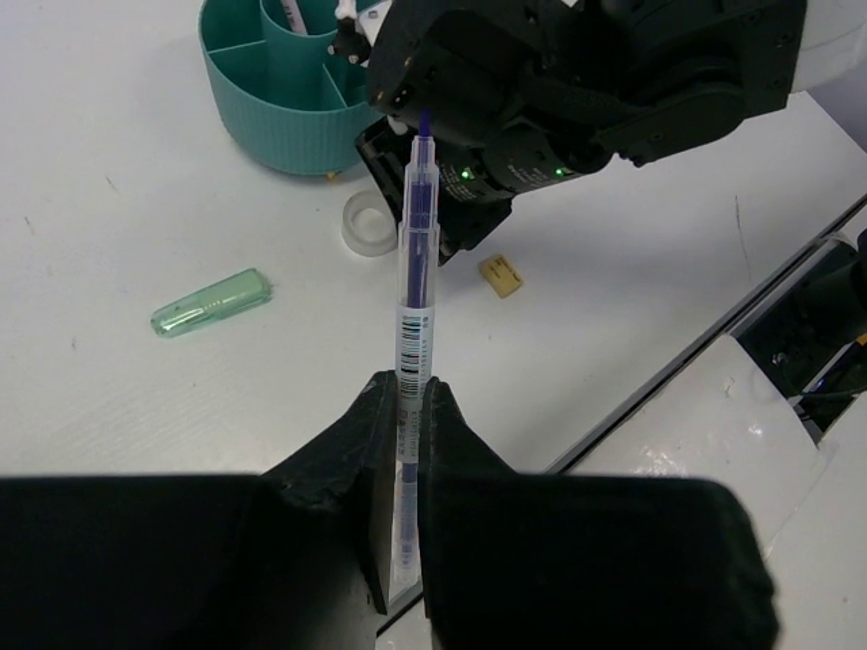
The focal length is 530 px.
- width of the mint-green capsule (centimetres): 2.6
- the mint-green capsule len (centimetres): 8.6
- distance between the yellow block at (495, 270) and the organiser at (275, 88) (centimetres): 22.3
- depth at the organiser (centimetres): 40.2
